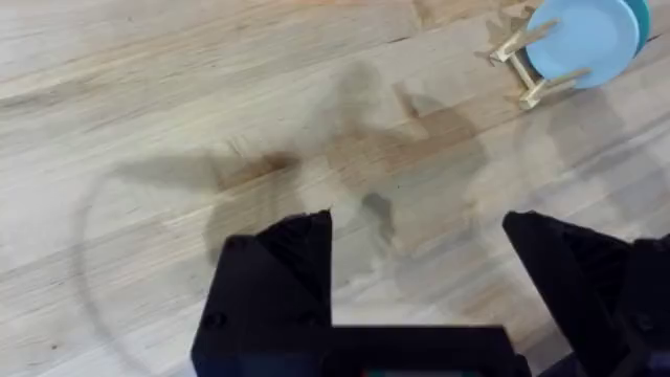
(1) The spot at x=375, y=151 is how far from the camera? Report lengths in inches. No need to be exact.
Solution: Roughly 17 inches from the viewpoint.
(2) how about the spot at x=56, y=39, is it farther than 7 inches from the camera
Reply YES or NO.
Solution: YES
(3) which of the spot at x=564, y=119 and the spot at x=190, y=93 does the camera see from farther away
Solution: Looks like the spot at x=564, y=119.
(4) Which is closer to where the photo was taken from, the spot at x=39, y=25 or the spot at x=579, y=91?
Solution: The spot at x=39, y=25, it seems.
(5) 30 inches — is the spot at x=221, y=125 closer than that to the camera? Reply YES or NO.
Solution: YES
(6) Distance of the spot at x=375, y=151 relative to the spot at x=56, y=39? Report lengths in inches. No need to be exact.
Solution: About 12 inches, straight-line.
